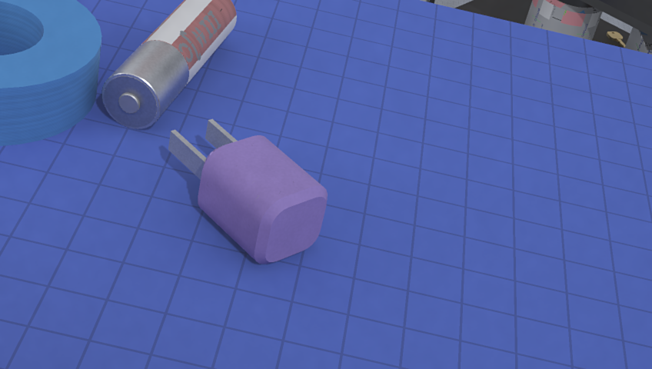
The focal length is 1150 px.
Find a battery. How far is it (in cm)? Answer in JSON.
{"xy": [167, 61], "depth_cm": 33.8}
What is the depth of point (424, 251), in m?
0.317
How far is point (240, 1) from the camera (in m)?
0.415
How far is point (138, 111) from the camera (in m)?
0.333
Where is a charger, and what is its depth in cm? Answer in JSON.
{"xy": [254, 193], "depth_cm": 29.0}
